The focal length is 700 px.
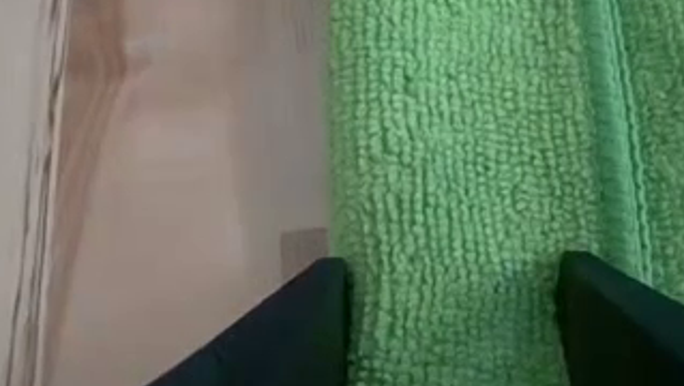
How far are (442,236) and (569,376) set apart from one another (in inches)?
1.09

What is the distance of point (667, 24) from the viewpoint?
0.116 metres

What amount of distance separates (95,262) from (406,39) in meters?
0.069

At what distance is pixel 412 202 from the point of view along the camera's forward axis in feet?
0.358

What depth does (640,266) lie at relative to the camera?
0.347 feet

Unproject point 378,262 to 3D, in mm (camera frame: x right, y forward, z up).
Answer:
(6, 106, -11)

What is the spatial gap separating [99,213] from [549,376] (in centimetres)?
8.5

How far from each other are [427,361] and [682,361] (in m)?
0.041

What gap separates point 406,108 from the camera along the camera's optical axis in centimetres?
11.4

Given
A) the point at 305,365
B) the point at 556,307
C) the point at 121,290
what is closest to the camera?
the point at 305,365

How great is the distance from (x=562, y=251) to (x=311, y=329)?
4.7cm

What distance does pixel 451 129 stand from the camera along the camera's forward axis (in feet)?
0.371

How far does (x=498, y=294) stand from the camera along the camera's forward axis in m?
0.106

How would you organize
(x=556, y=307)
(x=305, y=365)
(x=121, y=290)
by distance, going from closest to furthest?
(x=305, y=365)
(x=556, y=307)
(x=121, y=290)

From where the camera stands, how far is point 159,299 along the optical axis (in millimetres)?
125

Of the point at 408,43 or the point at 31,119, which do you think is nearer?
the point at 408,43

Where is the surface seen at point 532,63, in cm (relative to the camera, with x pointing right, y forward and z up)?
(3.3, 11.7, 2.2)

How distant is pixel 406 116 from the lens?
113mm

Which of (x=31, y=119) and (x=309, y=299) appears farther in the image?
(x=31, y=119)

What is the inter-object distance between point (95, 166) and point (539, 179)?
0.083m

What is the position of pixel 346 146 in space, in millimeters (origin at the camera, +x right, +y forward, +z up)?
(1, 113, 8)

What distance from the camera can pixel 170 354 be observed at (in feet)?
0.400

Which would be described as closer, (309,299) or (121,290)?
(309,299)
